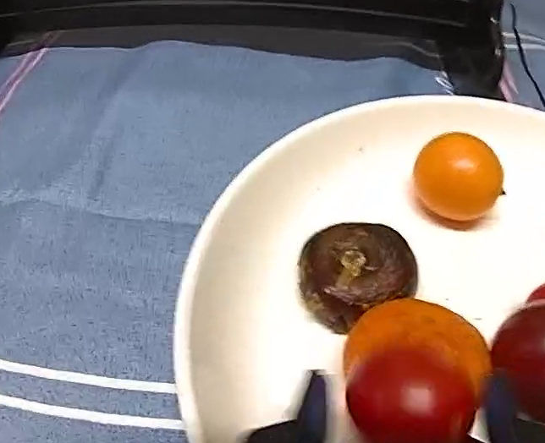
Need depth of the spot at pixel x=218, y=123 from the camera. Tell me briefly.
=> 275 millimeters.
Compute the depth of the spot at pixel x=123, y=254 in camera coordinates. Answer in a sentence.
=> The camera is 212 millimeters from the spot at pixel x=123, y=254.
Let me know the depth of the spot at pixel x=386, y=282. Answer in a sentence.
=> The camera is 169 millimeters from the spot at pixel x=386, y=282.
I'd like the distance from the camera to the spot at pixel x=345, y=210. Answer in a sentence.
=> The depth is 216 millimeters.
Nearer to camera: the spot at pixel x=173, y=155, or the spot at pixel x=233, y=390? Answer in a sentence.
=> The spot at pixel x=233, y=390 is the nearer one.
